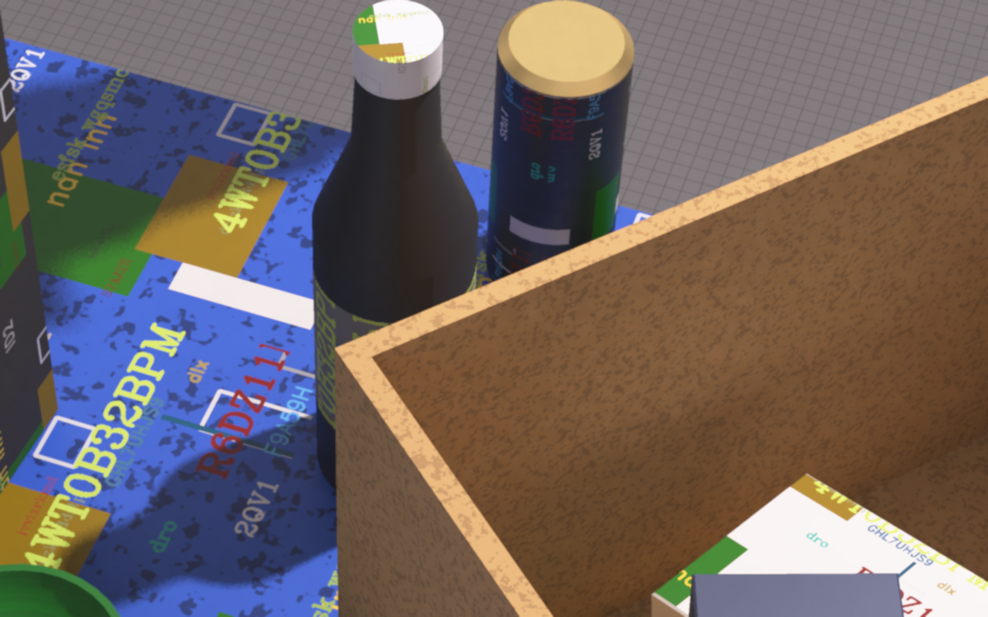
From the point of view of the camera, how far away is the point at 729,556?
2.868 feet

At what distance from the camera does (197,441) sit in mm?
1040

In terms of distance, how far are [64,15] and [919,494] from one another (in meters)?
1.231

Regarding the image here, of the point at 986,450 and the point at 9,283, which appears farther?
the point at 986,450

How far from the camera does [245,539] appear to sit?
1011mm

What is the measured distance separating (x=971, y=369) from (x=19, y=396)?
14.47 inches

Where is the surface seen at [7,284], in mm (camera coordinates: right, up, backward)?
(-179, 9, -959)

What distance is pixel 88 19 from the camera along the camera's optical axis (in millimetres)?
2104

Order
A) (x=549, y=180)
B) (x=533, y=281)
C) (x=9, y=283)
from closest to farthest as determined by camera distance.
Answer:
(x=533, y=281) < (x=9, y=283) < (x=549, y=180)

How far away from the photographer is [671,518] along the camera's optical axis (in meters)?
0.963

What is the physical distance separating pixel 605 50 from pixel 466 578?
0.998 feet

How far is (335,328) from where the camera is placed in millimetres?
949

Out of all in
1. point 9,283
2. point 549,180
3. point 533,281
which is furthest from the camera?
point 549,180

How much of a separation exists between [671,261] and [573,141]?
179 mm

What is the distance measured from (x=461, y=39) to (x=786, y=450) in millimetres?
1173

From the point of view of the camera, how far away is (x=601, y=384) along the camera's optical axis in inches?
34.27

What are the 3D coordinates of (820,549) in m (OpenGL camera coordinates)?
(0.110, -0.081, -0.875)

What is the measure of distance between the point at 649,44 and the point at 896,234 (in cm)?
122.3

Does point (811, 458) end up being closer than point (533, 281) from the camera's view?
No

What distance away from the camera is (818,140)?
2048 mm

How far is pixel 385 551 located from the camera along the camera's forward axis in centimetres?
82.3

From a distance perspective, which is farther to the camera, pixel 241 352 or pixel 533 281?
pixel 241 352

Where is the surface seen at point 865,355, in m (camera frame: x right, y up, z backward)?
(0.136, -0.017, -0.953)
